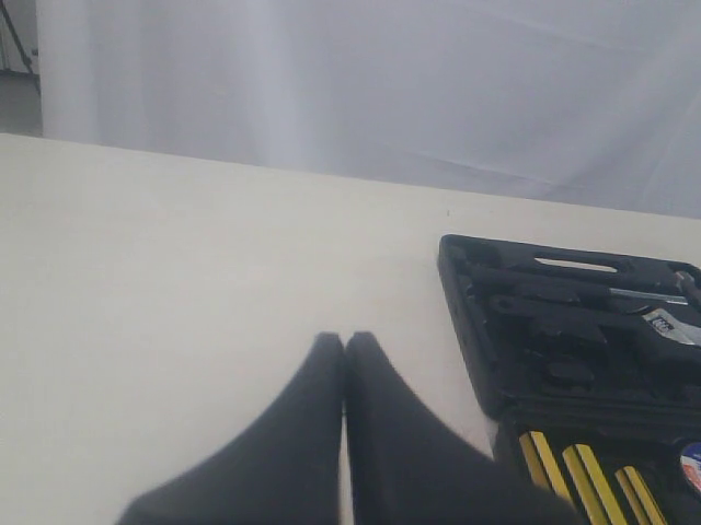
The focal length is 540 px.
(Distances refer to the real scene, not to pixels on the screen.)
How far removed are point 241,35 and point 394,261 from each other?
22.82 inches

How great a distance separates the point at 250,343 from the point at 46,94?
0.689 metres

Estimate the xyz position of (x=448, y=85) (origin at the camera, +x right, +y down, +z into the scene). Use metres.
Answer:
(0.193, -0.294, 1.042)

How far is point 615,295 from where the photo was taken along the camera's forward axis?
492 mm

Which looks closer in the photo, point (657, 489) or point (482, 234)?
point (657, 489)

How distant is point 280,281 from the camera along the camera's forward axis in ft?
1.508

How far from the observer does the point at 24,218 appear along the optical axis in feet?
1.573

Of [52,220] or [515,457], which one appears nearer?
[515,457]

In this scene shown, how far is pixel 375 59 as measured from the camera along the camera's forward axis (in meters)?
0.988

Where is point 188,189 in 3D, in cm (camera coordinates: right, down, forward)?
(-17.0, -5.2, 57.5)

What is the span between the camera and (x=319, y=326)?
418mm

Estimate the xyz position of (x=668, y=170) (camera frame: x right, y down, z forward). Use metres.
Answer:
(0.683, -0.146, 1.162)

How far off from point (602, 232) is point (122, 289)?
0.541 m

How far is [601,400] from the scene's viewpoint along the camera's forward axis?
356 millimetres

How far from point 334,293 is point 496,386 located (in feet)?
0.520

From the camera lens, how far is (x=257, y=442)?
74 mm

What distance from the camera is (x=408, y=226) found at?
1.921 feet

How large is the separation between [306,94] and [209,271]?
0.602 metres

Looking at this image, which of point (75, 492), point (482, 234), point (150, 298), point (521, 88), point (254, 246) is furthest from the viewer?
point (521, 88)

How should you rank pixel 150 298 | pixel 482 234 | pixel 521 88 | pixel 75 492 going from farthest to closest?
pixel 521 88, pixel 482 234, pixel 150 298, pixel 75 492

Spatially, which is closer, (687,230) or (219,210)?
(219,210)

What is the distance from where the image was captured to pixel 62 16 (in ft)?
2.667

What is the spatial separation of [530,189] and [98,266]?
95.4 centimetres
